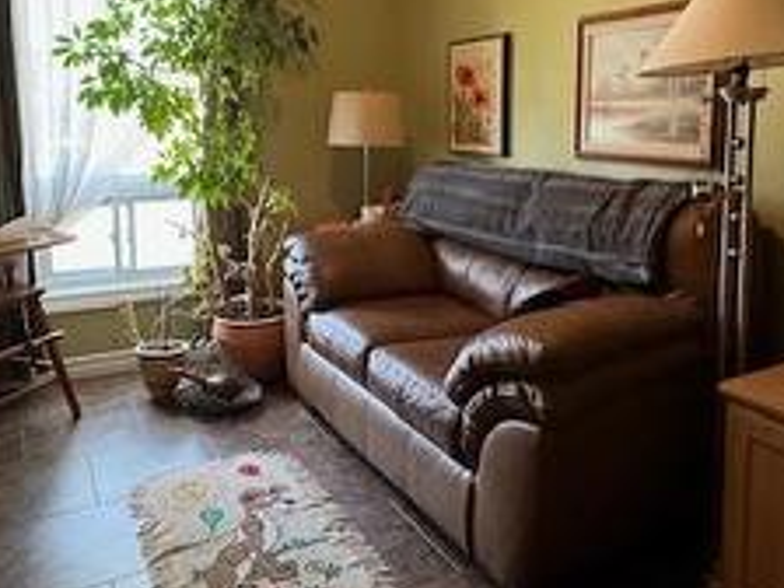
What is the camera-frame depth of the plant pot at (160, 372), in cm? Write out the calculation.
Opposite edges: (160, 341), (160, 404)
True size across the view ≈ 28.8 cm
Size in the image = 404 - 341 = 63 px
Focal length ≈ 750 px
Depth = focal length · true size / size in the image = 750 · 28.8 / 63 = 342.9 cm
